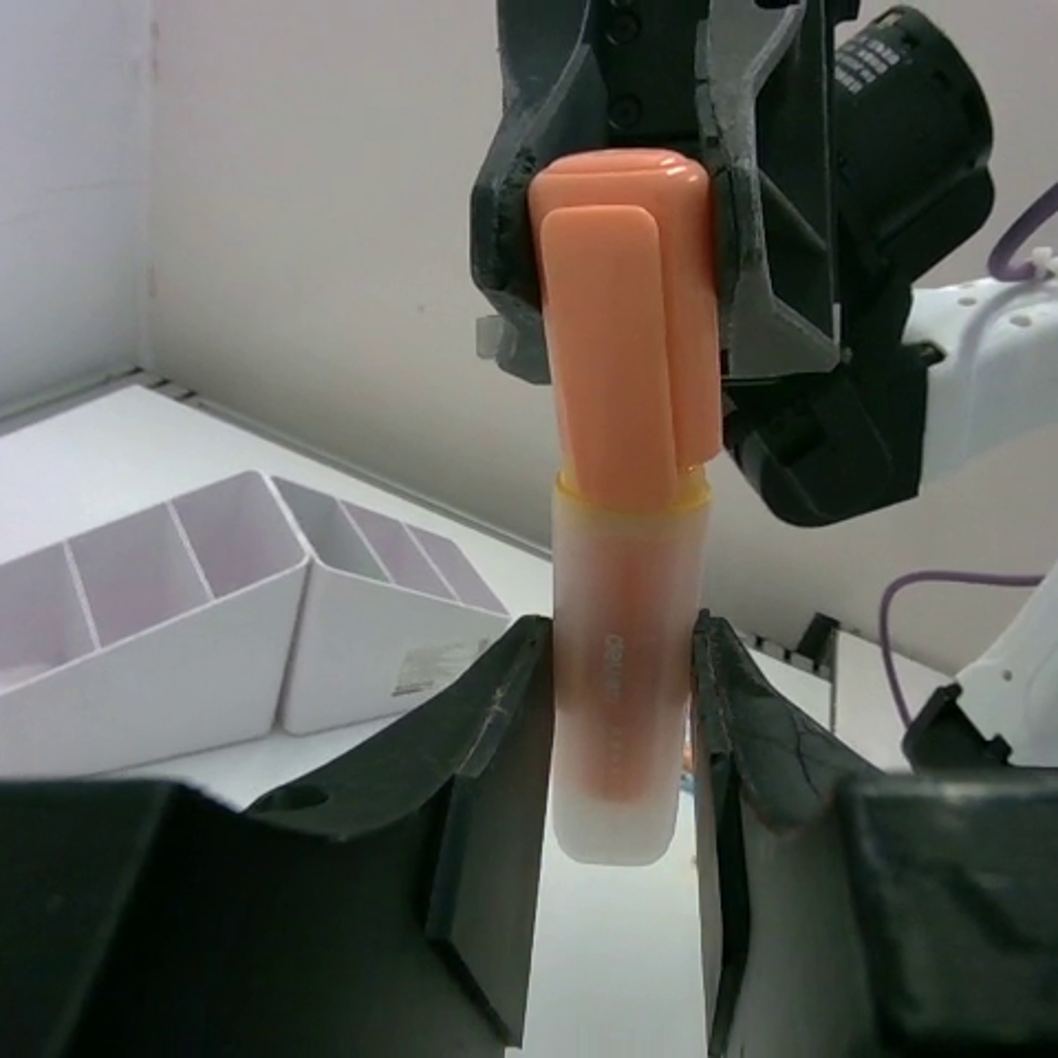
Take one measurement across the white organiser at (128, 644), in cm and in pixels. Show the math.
Actual size ≈ 13.1 cm
Opposite edges: (112, 522), (165, 754)
Size in the image = √((165 − 112)² + (754 − 522)²) = 238 px
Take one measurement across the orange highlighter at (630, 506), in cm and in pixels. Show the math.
Actual size ≈ 2.3 cm
Opposite edges: (555, 509), (709, 503)
Size in the image = √((709 − 555)² + (509 − 503)²) = 154 px
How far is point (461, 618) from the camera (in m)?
0.545
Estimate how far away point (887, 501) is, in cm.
29.8
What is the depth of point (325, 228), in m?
0.773
